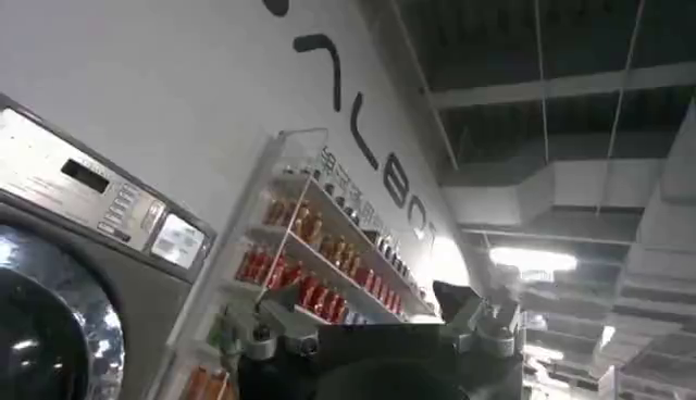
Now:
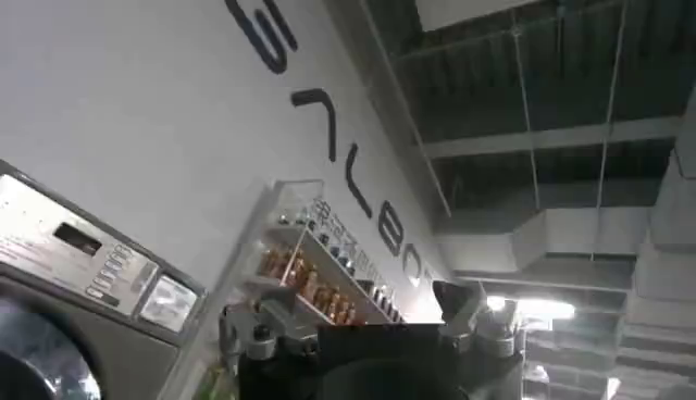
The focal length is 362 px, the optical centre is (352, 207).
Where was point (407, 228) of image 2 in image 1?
[412, 180]
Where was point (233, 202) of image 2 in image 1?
[237, 152]
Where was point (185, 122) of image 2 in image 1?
[185, 68]
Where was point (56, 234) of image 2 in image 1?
[63, 170]
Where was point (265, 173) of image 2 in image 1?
[269, 122]
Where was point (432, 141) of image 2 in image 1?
[440, 91]
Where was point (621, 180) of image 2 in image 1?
[635, 131]
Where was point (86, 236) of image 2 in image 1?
[93, 173]
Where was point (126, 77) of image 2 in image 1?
[121, 20]
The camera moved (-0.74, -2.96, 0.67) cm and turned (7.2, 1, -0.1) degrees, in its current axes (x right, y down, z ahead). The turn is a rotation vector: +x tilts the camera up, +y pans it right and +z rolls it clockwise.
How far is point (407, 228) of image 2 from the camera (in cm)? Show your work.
In image 1: (412, 180)
Lens distortion: small
Corrected for the turn = (412, 180) rotated by (-7.2, -1, 0.1) degrees = (405, 226)
Disparity in x = 405 - 407 = -2 px, too small to triangulate
Estimated depth ~ 425.7 cm
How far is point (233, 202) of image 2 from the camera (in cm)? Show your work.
In image 1: (237, 152)
Lens distortion: small
Corrected for the turn = (237, 152) rotated by (-7.2, -1, 0.1) degrees = (231, 198)
Disparity in y = 198 - 202 = -4 px, too small to triangulate
Estimated depth ~ 203.7 cm
